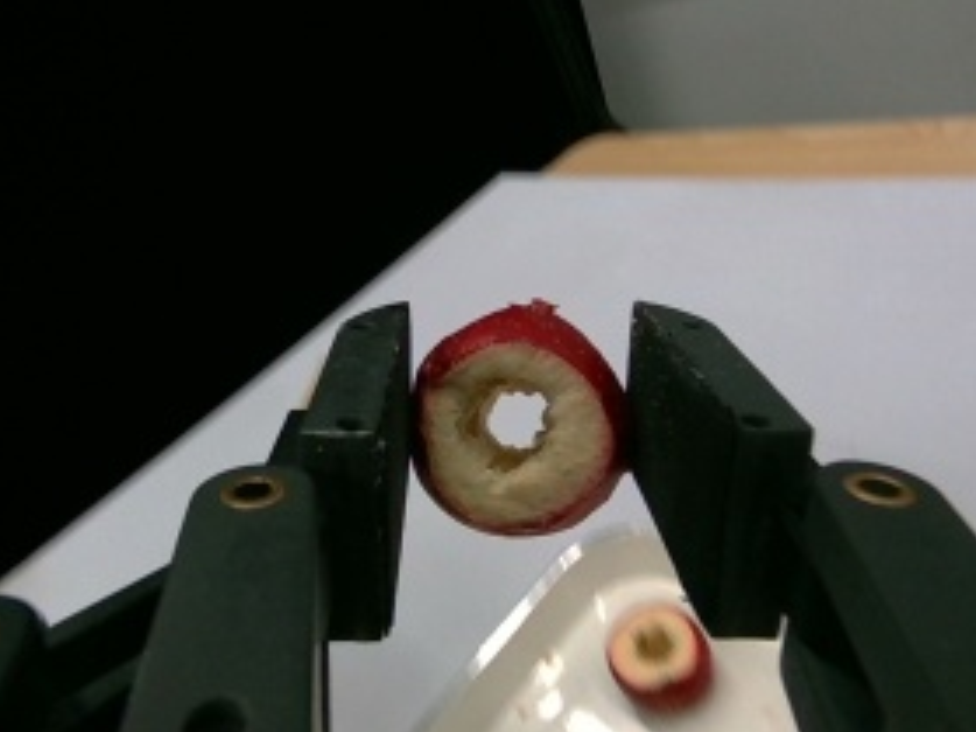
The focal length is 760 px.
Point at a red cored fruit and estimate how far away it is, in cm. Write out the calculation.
Position in the image: (512, 488)
Edge pixels: (519, 306), (519, 534)
Span in pixels = 534 - 306 = 228 px
Real span ≈ 2.5 cm
Depth = focal length × real span / span in pixels = 760 × 2.5 / 228 = 8.3 cm
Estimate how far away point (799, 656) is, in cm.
6.7
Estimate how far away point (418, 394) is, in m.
0.09
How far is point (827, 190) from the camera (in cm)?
40.5
